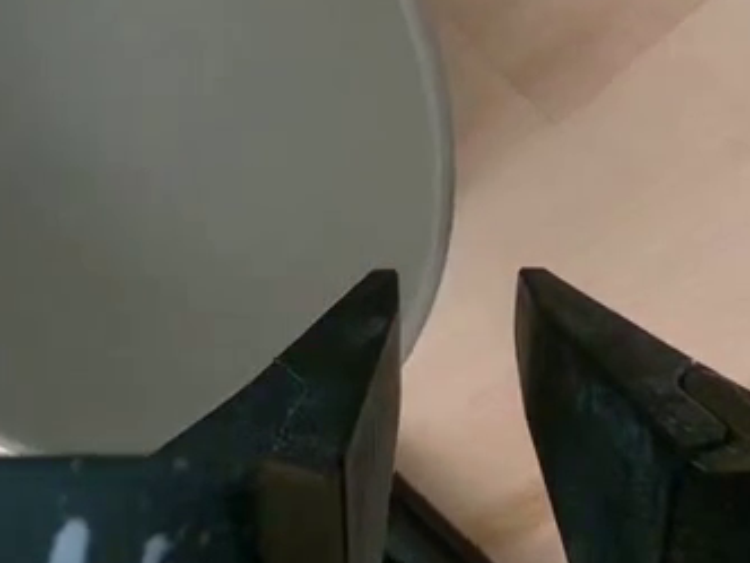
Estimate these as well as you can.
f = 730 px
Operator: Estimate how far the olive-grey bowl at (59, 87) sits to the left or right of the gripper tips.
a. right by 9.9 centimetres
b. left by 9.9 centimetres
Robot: b
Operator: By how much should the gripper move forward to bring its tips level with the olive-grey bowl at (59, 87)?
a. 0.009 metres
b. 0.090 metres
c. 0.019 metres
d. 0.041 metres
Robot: b
